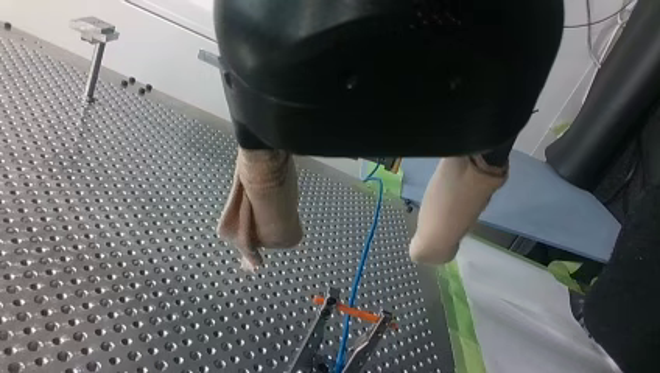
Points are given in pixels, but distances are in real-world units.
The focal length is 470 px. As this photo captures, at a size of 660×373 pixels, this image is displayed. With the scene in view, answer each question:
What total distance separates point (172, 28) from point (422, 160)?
2.362 ft

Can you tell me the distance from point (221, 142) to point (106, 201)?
0.930 ft

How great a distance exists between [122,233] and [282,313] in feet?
0.560

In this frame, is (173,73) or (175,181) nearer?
(175,181)

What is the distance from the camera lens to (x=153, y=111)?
2.414 feet

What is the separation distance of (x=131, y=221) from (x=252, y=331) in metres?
0.173

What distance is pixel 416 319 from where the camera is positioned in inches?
21.49

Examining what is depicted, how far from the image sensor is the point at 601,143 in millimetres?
1239

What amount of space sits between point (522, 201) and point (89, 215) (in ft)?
2.837

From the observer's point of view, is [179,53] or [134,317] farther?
[179,53]

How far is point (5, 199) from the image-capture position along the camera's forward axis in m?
0.422

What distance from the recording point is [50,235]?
0.410 meters

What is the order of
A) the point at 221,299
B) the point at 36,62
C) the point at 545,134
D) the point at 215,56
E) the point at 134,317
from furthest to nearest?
the point at 545,134
the point at 215,56
the point at 36,62
the point at 221,299
the point at 134,317

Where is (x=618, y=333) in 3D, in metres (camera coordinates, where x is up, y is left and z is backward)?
(-0.212, -0.455, -0.761)

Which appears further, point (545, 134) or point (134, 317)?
point (545, 134)

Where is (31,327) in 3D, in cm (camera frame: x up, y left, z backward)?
(-8.7, 20.9, -32.7)

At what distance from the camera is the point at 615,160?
123.2cm

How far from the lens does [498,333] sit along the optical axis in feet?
2.009

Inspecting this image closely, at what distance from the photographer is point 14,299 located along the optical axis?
33.9 centimetres

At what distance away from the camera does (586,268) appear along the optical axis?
93.3 centimetres

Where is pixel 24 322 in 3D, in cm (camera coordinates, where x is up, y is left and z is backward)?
(-8.4, 21.5, -32.7)

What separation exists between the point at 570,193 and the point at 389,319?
1.130 m

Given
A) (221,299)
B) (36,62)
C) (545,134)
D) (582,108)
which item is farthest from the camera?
(545,134)
